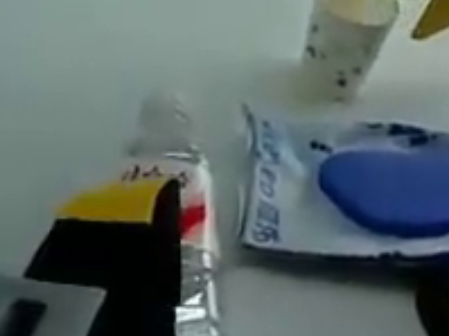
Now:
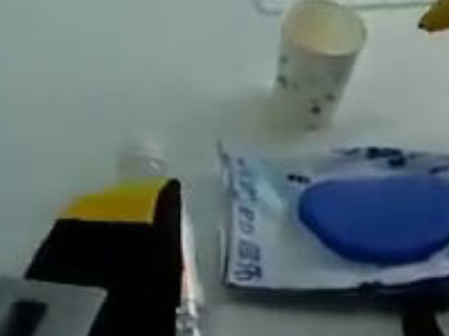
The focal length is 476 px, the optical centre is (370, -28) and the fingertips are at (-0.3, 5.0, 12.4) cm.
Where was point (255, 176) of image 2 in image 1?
[279, 140]
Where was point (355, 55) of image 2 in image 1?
[387, 29]
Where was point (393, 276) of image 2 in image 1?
[413, 248]
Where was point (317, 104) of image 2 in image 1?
[343, 77]
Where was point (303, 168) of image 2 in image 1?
[326, 136]
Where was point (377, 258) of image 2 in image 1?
[397, 230]
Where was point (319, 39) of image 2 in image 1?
[353, 10]
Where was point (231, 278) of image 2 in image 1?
[248, 238]
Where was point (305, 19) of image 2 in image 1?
out of view
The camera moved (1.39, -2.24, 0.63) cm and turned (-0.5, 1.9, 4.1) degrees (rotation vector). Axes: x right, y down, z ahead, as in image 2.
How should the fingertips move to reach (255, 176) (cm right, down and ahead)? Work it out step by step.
In image 1: (279, 140)
Lens distortion: too large to triangulate
Depth ≈ 28.0 cm
Right of the camera ≈ -7.4 cm
Down from the camera ≈ 13.1 cm
From the fingertips = (right, down, depth) - fingertips = (-7.4, 13.1, 28.0) - (-0.3, 5.0, 12.4) = (-7.1, 8.1, 15.6) cm
Between the fingers? no
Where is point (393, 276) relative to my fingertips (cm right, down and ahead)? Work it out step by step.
In image 1: (413, 248)
Lens distortion: too large to triangulate
Depth ≈ 22.8 cm
Right of the camera ≈ 1.3 cm
Down from the camera ≈ 17.1 cm
From the fingertips = (right, down, depth) - fingertips = (1.3, 17.1, 22.8) - (-0.3, 5.0, 12.4) = (1.6, 12.1, 10.4) cm
Between the fingers? no
